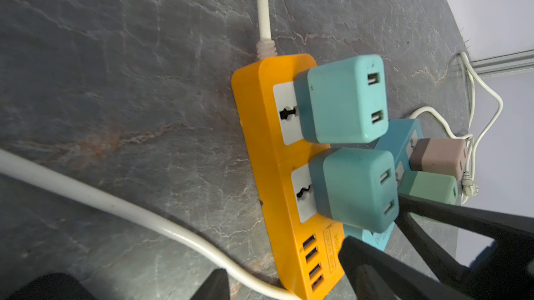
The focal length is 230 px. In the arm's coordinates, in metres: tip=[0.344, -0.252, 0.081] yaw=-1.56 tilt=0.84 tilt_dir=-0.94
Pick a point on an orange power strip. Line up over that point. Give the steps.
Orange power strip: at (306, 245)
Where the gripper would land: (214, 237)
Gap right in the picture ≈ 0.051 m
Gap up in the picture ≈ -0.011 m
Picture right, in the arm's axes = (cos(yaw), sin(yaw)) = (cos(-1.56), sin(-1.56)) = (0.011, -1.000)
Picture up, in the arm's axes = (-sin(yaw), cos(yaw)) = (1.000, 0.011)
Move = gap right × picture right + gap up × picture up = 0.051 × (0.011, -1.000) + (-0.011) × (1.000, 0.011) = (-0.010, -0.051) m
Goal = tip + move = (0.344, -0.252) + (-0.010, -0.051) = (0.334, -0.303) m
Length of the move = √((-0.010)² + (-0.051)²) = 0.052 m
Lined up to begin with (within 0.02 m)? 0.052 ≥ 0.02, so no
